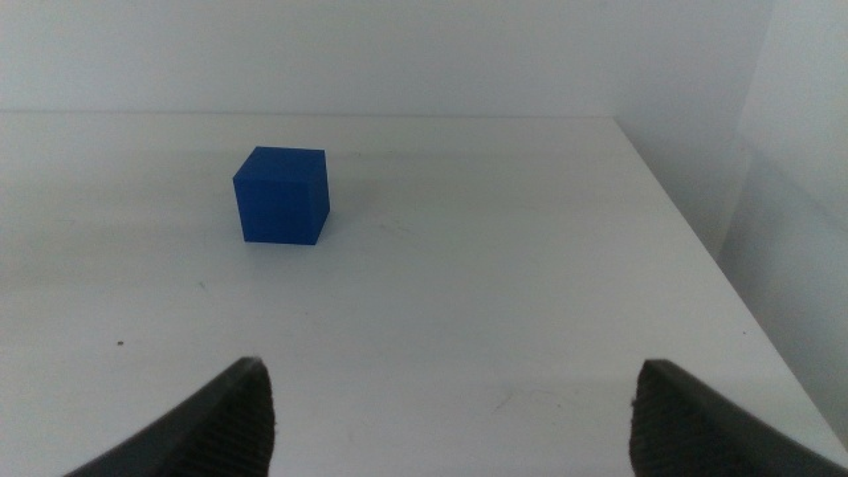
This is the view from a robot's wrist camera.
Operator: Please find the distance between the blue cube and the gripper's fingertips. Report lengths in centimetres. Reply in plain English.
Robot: Around 31.2 cm, I'd say.
